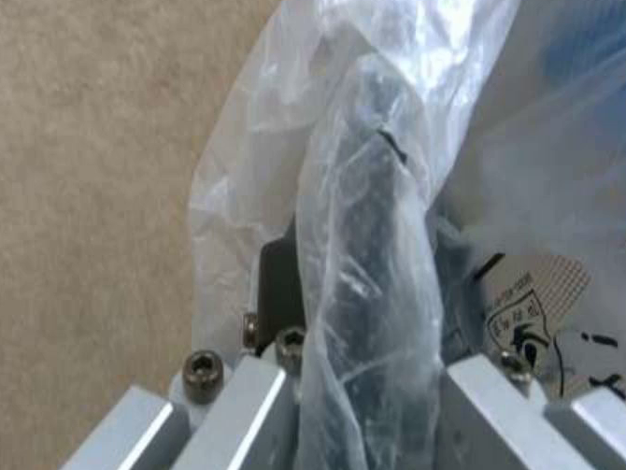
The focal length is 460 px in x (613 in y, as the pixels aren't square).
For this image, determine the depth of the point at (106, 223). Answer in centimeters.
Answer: It's about 42.3 centimeters away.
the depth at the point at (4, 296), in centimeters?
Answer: It's about 37.5 centimeters away.
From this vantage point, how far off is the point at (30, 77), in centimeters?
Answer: I'd say 43.3 centimeters.
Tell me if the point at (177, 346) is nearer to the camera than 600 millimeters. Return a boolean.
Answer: true
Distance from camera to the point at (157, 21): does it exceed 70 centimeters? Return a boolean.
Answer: false
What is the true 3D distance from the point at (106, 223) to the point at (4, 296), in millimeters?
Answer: 98 millimeters or so.
